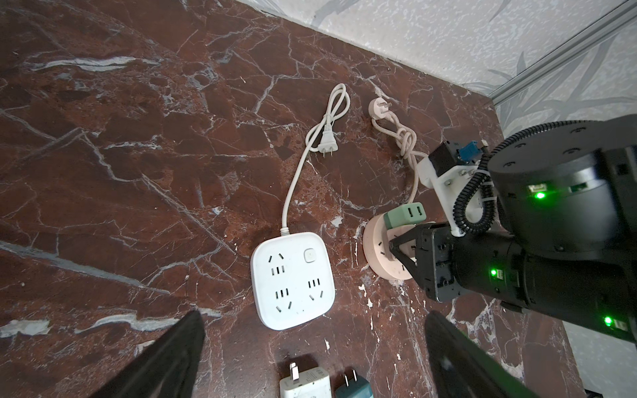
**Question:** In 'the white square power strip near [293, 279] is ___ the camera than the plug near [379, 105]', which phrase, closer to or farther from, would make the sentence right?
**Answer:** Closer to.

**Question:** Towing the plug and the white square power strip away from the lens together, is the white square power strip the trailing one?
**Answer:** Yes.

